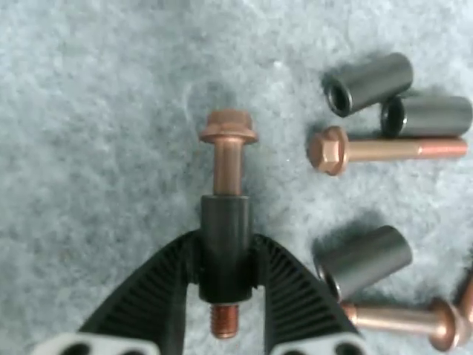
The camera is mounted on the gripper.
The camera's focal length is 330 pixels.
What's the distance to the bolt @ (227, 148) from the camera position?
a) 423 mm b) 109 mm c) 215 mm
b
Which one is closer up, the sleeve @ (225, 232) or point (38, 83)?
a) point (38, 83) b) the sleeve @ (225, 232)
b
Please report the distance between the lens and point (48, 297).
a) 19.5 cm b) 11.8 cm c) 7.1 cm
b
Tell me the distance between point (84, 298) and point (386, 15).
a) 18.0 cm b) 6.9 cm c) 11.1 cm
a
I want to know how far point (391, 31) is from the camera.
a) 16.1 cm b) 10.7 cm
a
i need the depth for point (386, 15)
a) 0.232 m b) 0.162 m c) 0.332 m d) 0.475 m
b
